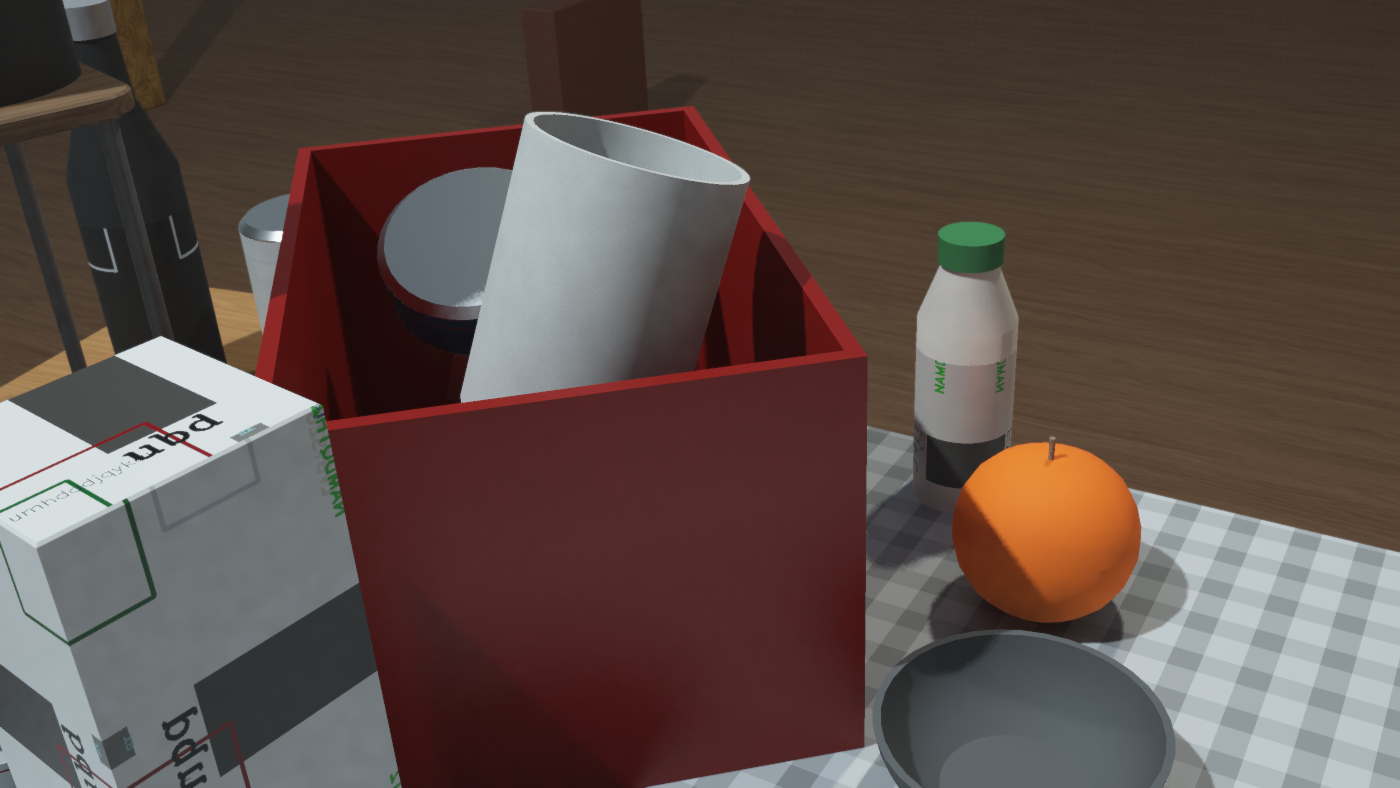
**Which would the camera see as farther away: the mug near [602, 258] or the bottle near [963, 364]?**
The bottle is farther.

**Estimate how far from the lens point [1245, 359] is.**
Around 2168 millimetres.

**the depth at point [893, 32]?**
It's about 4101 millimetres away.

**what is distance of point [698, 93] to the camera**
Somewhere near 3637 millimetres.

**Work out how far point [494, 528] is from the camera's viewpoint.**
Approximately 454 millimetres.

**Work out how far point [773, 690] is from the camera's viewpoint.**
Point [773, 690] sits about 510 millimetres away.

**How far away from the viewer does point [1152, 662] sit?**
That's 568 millimetres.

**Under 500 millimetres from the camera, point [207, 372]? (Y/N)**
Y.

